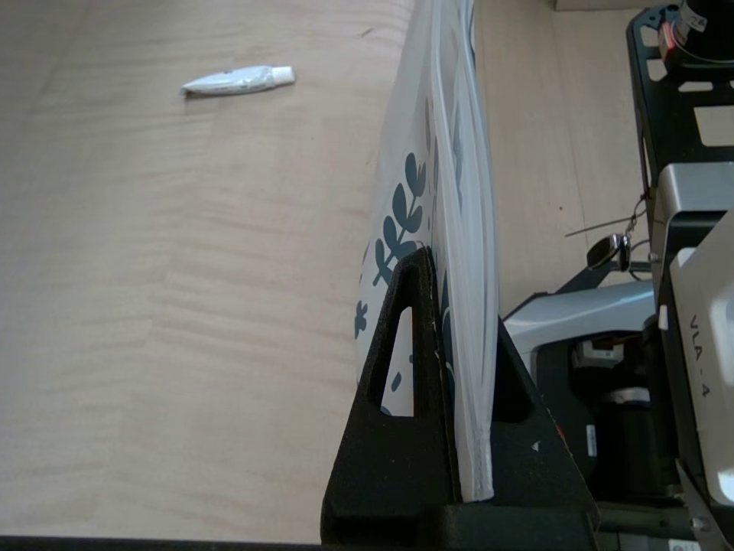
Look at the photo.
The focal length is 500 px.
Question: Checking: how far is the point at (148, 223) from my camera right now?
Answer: It's about 0.288 meters away.

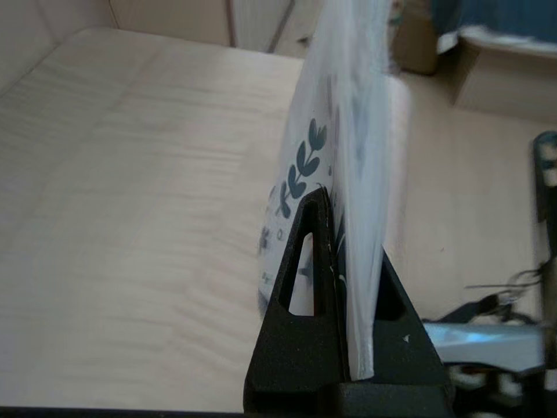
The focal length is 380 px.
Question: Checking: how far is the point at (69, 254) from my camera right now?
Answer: It's about 0.251 meters away.

